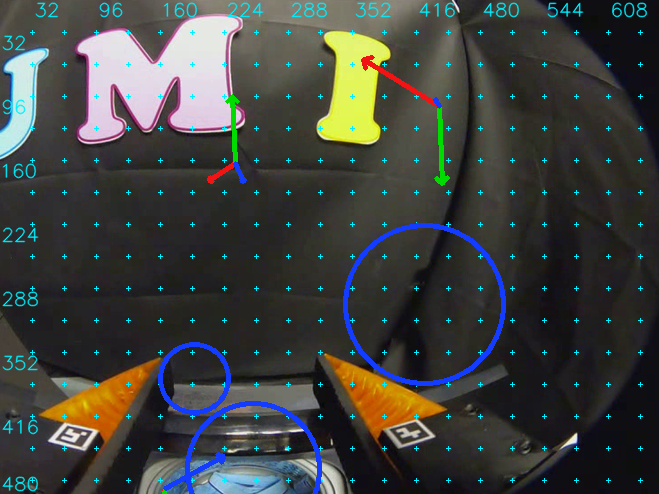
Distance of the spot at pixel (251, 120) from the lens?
0.445 m
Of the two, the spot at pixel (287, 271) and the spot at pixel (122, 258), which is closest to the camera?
the spot at pixel (122, 258)
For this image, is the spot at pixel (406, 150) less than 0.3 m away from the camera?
no
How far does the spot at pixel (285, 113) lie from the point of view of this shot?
0.458 m
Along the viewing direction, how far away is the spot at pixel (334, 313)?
0.734 m
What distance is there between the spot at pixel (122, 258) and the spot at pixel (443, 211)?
0.737 m
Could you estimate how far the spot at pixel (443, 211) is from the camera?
0.692 m
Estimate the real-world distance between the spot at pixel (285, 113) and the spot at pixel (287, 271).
0.366 m
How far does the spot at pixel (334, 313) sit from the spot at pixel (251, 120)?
0.547 m
